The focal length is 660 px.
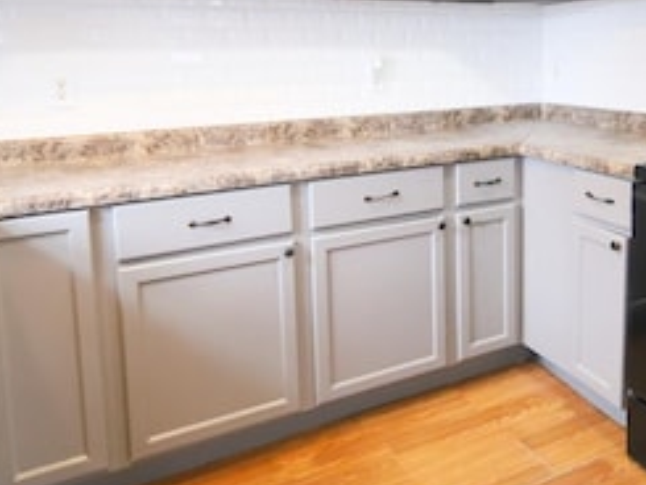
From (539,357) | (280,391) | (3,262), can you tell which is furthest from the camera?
(539,357)

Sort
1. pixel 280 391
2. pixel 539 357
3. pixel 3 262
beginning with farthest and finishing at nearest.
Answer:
pixel 539 357 > pixel 280 391 > pixel 3 262

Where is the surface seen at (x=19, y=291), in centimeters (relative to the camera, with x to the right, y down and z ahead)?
(-75, 10, 195)

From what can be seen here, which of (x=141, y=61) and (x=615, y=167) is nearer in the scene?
(x=615, y=167)

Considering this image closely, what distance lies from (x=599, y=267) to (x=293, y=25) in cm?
147

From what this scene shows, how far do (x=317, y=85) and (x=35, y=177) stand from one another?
1.05 m

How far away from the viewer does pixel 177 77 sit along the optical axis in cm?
245

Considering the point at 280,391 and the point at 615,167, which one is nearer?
the point at 615,167

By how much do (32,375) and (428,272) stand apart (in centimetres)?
121

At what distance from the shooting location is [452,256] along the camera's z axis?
2431 mm

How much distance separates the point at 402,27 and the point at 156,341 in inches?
61.4

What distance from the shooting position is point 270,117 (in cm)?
260

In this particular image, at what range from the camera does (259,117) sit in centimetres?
259

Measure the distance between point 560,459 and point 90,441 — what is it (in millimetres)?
1381

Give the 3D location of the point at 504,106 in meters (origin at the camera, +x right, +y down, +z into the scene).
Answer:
(0.88, -0.65, 3.00)

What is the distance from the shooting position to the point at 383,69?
8.98ft

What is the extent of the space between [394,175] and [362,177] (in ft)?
0.39

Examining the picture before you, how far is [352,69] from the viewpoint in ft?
8.83

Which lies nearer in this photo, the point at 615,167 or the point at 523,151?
the point at 615,167

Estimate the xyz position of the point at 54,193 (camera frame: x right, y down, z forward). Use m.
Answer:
(-0.68, -0.15, 1.91)

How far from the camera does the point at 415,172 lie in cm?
229

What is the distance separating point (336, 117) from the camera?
2.70m

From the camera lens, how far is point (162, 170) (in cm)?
216
